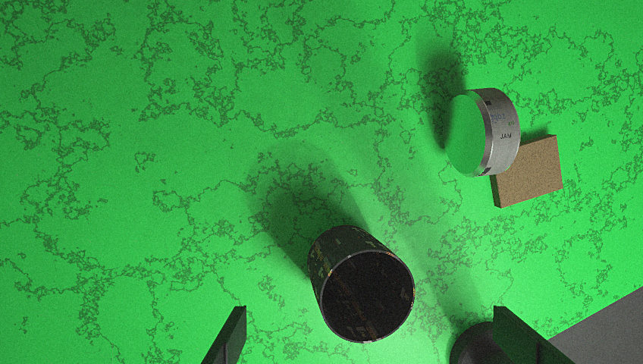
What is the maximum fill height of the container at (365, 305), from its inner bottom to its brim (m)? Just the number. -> 0.085
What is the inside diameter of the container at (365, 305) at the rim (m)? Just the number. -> 0.083
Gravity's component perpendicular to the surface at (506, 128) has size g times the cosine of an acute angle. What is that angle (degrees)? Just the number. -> 7
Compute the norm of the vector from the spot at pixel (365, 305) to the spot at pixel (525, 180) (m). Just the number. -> 0.226
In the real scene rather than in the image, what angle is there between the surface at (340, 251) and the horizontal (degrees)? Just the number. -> 89
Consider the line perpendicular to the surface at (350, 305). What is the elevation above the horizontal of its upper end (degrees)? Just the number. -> 2
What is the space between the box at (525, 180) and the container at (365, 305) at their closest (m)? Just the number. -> 0.143
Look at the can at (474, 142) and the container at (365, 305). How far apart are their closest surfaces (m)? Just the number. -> 0.106
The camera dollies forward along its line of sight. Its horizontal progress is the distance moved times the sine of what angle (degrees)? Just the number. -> 14
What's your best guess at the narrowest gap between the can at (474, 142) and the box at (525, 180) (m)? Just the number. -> 0.017
